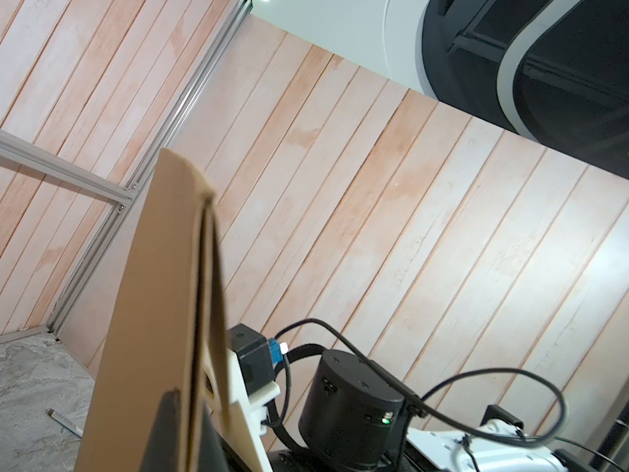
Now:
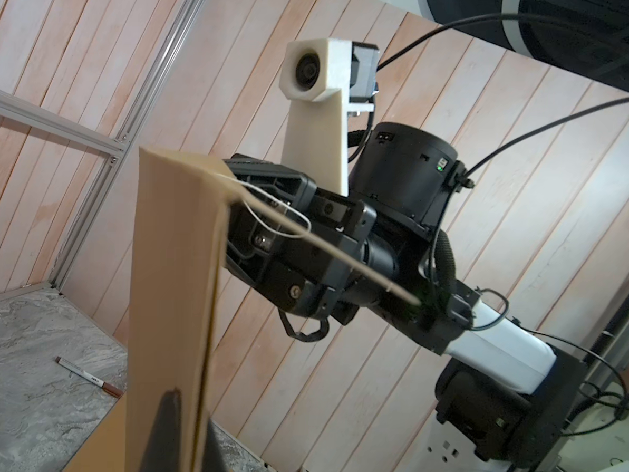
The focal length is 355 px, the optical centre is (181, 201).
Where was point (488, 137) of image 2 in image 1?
[490, 212]
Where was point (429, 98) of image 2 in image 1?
[431, 170]
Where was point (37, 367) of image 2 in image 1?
[28, 420]
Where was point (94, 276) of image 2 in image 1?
[93, 323]
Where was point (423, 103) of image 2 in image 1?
[425, 175]
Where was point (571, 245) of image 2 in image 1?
[578, 326]
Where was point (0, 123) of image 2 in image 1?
[18, 169]
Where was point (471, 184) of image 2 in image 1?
moved
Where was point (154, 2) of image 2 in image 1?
[171, 64]
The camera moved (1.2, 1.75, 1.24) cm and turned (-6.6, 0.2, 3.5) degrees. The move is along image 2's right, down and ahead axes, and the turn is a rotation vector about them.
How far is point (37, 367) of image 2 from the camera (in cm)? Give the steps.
Same point in image 1: (28, 420)
Lens distortion: small, but non-square pixels can throw off triangulation
Depth by eye ≈ 62.6 cm
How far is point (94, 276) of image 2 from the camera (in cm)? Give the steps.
Same point in image 1: (93, 323)
Lens distortion: small, but non-square pixels can throw off triangulation
Depth by eye ≈ 92.6 cm
